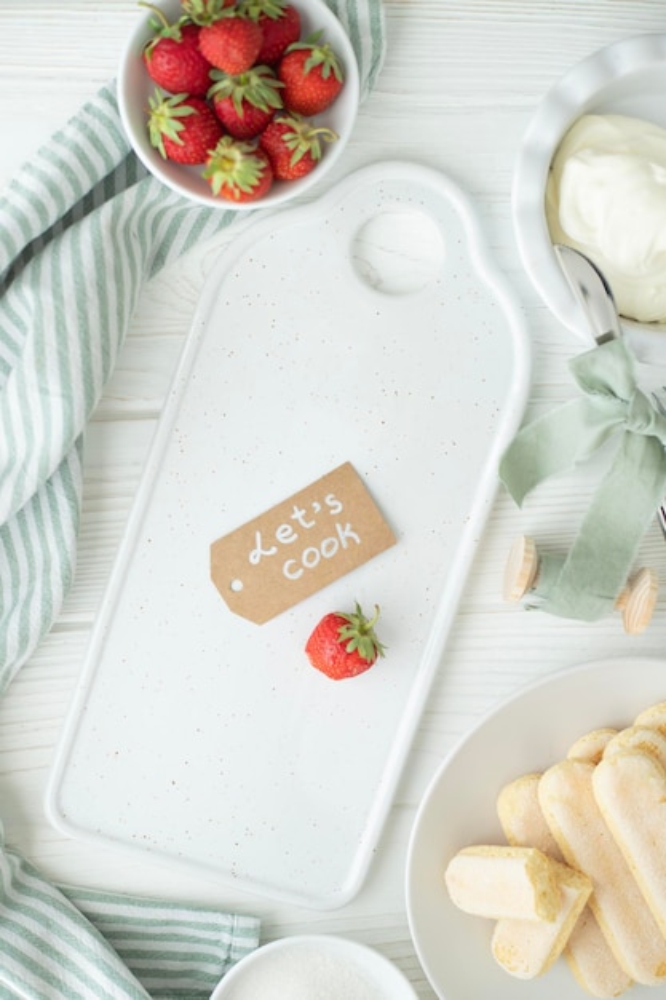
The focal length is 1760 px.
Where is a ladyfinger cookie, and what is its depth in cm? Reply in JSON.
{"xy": [586, 925], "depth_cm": 82.5}
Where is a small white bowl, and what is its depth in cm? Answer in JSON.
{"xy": [313, 972], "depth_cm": 82.2}
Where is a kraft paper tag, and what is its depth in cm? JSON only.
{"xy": [299, 547], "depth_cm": 82.3}
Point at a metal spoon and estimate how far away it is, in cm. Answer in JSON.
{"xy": [590, 293], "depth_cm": 77.9}
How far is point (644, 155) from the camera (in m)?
0.789
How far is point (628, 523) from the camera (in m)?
0.799
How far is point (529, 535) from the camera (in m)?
0.837
